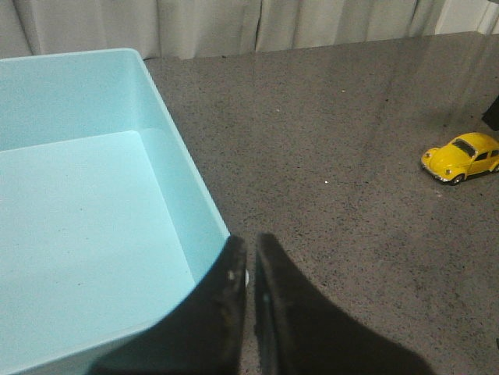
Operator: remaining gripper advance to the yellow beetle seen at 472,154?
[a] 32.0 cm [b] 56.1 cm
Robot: a
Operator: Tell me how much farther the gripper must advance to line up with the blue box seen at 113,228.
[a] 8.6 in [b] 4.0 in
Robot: a
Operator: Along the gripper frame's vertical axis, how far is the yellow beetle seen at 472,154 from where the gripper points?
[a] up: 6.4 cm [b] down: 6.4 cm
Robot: b
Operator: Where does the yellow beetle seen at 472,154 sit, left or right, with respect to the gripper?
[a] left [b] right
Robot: b
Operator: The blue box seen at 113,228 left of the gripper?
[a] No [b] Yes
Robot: b
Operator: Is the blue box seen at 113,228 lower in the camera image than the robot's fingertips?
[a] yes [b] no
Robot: b
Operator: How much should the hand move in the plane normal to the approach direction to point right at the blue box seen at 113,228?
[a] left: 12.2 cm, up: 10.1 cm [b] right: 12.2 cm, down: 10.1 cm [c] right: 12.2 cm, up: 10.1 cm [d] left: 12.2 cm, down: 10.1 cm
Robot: d
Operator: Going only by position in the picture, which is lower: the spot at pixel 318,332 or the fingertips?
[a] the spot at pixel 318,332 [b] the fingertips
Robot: a
